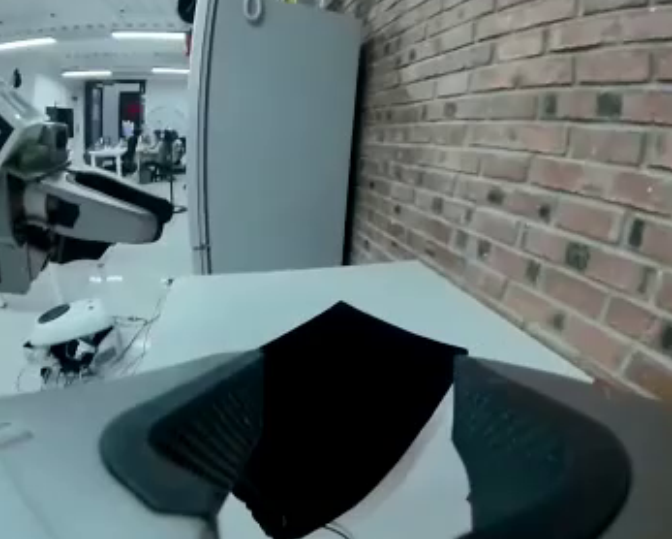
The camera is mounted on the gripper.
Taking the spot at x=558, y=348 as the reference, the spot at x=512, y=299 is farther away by eighty-seven millimetres.
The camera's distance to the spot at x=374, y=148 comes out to nine hundred thirty-six millimetres.
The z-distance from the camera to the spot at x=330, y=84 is eight hundred thirty-two millimetres.
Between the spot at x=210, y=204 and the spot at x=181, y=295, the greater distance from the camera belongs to the spot at x=210, y=204.
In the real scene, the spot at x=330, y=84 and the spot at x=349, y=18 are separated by two hundred forty-eight millimetres, point to point.
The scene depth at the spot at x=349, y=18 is seven hundred fifty-two millimetres.
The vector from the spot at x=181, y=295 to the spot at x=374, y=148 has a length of seven hundred fifty-one millimetres.
